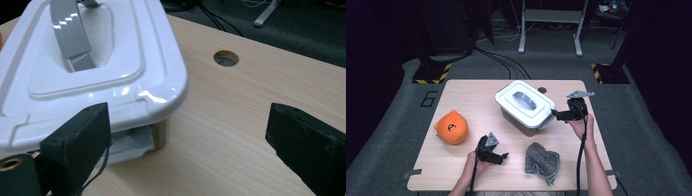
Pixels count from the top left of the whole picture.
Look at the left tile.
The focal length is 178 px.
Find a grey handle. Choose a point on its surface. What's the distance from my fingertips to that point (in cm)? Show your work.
Where the fingertips would meet: at (186, 108), depth ≈ 11.2 cm
Grey handle: at (70, 37), depth ≈ 15.0 cm
Forward = object depth - fingertip depth = 15.0 - 11.2 = 3.8 cm
Right of the fingertips ≈ -9.6 cm
Down from the fingertips ≈ -5.8 cm
Straight-line distance = √(forward² + right² + down²) = √(3.8² + (-9.6)² + (-5.8)²) = 11.8 cm
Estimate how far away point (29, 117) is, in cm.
13.0
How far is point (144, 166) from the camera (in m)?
0.233
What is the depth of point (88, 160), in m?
0.070
